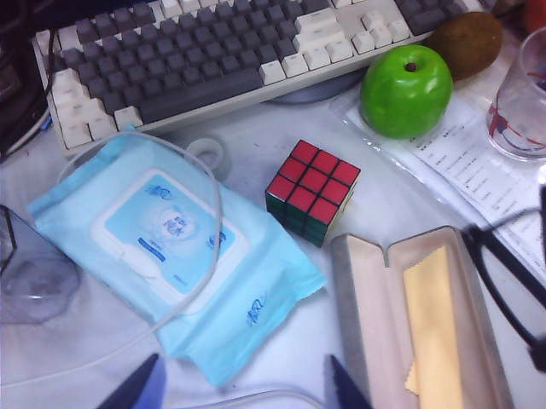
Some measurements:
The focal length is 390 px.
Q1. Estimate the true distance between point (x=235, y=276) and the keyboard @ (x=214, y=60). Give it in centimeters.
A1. About 21 cm.

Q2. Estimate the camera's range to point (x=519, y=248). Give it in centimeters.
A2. Point (x=519, y=248) sits about 33 cm away.

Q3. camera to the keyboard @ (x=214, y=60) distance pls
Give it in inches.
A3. It's about 15 in away.

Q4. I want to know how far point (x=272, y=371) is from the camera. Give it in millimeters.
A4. Close to 305 mm.

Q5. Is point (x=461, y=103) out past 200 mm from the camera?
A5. Yes

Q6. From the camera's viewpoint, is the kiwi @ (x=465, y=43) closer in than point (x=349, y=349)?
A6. No

